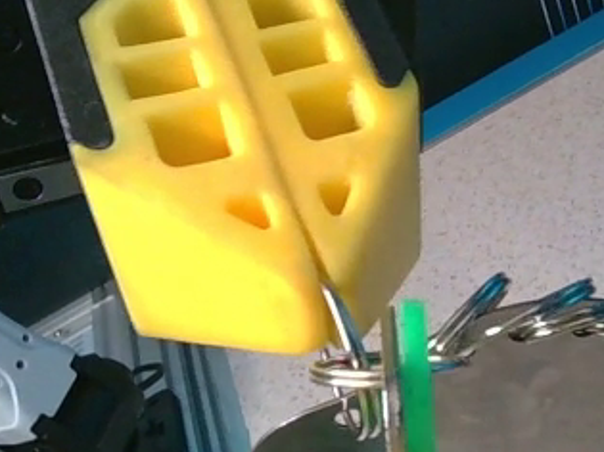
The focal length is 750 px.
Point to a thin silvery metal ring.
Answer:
(348,362)

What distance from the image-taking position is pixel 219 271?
0.099m

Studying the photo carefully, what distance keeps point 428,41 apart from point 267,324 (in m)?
0.768

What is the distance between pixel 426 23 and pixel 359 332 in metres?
0.760

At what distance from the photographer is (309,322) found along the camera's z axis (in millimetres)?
96

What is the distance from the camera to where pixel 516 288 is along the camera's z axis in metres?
0.601

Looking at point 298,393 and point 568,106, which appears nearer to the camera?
point 298,393

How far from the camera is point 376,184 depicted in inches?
4.04

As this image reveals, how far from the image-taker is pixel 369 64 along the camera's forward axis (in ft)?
0.377

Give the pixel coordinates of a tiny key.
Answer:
(397, 441)

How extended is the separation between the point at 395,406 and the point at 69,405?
19.32 inches

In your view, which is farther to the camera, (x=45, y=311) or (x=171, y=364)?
(x=45, y=311)

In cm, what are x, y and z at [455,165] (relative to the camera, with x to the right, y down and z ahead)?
(15.6, -6.2, 75.4)

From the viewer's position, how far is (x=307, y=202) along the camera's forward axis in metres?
0.100

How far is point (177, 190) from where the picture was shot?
10.0cm

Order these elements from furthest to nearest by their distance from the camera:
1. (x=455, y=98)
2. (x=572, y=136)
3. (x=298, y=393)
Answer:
(x=455, y=98) > (x=572, y=136) > (x=298, y=393)

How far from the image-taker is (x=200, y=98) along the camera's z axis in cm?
10.8

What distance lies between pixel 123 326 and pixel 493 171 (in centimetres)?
41.1

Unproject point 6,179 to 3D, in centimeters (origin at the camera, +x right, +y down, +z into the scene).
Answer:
(-6.1, -1.0, 16.7)
